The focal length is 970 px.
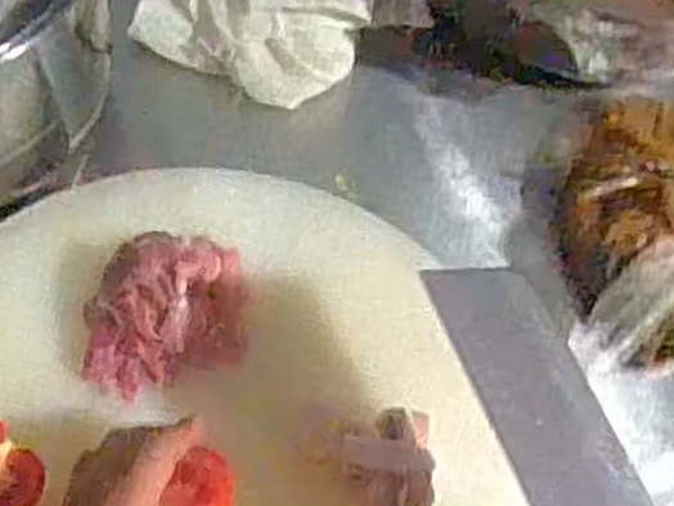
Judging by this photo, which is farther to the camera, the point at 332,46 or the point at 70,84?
the point at 332,46

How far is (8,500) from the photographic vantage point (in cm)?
51.2

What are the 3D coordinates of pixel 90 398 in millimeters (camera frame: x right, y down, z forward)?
(-152, 89, 580)

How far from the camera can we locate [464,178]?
2.628ft

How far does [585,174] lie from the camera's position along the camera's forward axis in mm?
755

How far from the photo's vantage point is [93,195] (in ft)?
2.14

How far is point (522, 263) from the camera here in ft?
2.47

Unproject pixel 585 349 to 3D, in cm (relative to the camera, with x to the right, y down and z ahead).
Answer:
(16.1, 6.5, 67.8)

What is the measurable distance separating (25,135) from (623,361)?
0.43 m

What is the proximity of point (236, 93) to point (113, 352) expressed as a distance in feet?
0.92

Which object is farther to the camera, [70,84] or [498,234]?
[498,234]

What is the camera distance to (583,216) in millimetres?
737

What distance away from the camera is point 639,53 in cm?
78.6

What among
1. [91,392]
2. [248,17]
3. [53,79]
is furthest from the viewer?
[248,17]

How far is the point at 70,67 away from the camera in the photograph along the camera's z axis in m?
0.68

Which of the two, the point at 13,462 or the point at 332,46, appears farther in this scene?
the point at 332,46

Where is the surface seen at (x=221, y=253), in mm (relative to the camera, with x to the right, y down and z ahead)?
(-72, 0, 605)

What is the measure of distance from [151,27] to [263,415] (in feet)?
1.18

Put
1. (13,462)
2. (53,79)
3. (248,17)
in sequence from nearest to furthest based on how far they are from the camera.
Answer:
(13,462) < (53,79) < (248,17)

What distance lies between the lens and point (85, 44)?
68.5 centimetres

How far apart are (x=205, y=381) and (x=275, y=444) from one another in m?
0.06

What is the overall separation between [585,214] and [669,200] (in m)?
0.05

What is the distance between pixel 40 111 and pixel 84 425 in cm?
23.1
